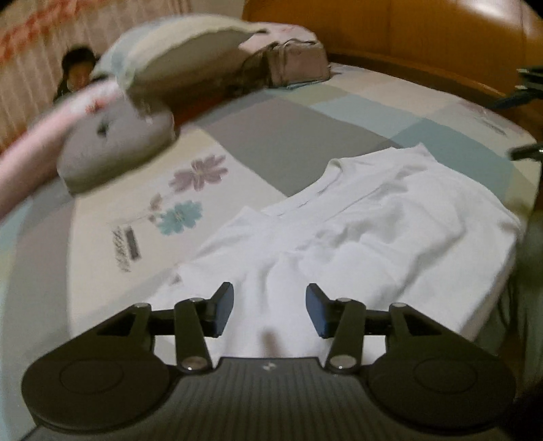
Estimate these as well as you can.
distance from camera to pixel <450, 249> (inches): 9
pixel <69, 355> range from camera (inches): 2
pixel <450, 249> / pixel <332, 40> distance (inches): 43
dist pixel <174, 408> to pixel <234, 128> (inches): 22
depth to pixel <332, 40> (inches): 35
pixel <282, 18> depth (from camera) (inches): 41
